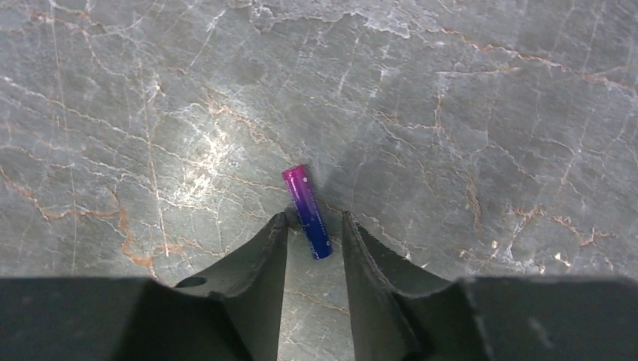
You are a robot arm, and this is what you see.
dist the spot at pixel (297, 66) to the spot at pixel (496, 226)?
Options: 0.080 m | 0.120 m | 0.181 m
0.120 m
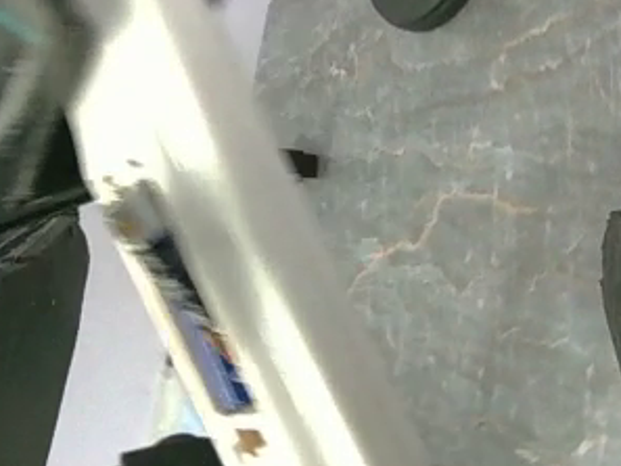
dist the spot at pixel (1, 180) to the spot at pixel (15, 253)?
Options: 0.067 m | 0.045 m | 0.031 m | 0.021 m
0.067 m
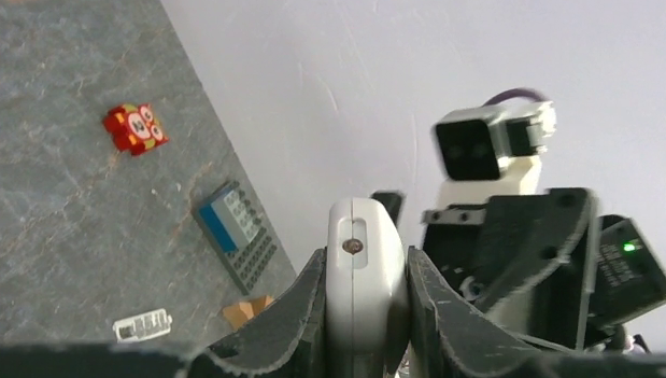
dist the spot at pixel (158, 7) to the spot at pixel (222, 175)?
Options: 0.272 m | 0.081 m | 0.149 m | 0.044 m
0.272 m
